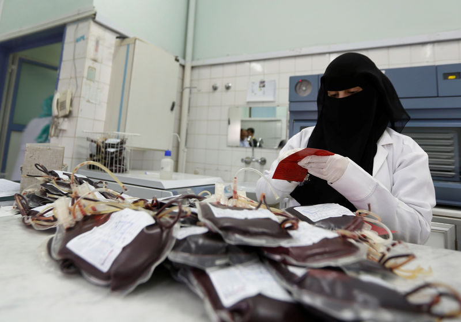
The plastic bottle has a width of 7 cm.
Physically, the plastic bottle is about 17 cm in length.
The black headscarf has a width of 35 cm.
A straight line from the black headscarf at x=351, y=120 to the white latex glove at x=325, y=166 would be 34 cm long.
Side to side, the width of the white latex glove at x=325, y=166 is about 8 cm.
